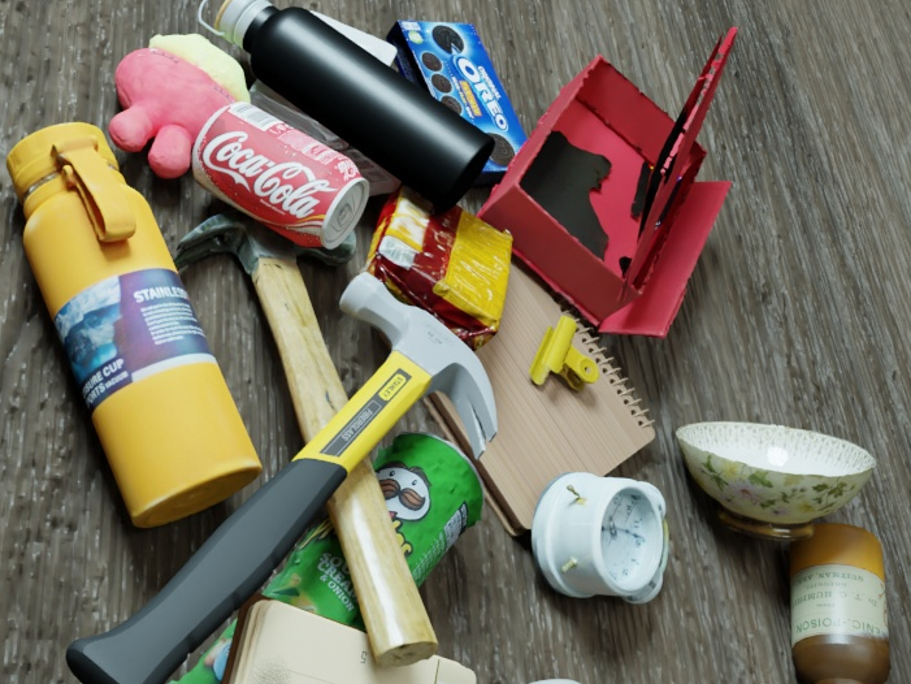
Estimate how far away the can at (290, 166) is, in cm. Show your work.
Opposite edges: (198, 132), (358, 222)
Actual size across the view ≈ 11.9 cm
Apparent size = √((358 − 198)² + (222 − 132)²) = 184 px
Focal length ≈ 1190 px
Depth = focal length × actual size ÷ apparent size = 1190 × 11.9 ÷ 184 = 77.0 cm
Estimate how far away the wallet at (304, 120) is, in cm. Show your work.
Opposite edges: (349, 25), (294, 127)
Actual size across the view ≈ 8.8 cm
Apparent size = √((349 − 294)² + (127 − 25)²) = 116 px
Depth = focal length × actual size ÷ apparent size = 1190 × 8.8 ÷ 116 = 90.3 cm
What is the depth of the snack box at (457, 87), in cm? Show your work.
Opposite edges: (396, 22), (501, 178)
Actual size across the view ≈ 15.4 cm
Apparent size = √((501 − 396)² + (178 − 22)²) = 188 px
Depth = focal length × actual size ÷ apparent size = 1190 × 15.4 ÷ 188 = 97.5 cm
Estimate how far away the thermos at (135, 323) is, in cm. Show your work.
Opposite edges: (46, 126), (201, 512)
Actual size across the view ≈ 23.8 cm
Apparent size = √((201 − 46)² + (512 − 126)²) = 416 px
Depth = focal length × actual size ÷ apparent size = 1190 × 23.8 ÷ 416 = 68.1 cm
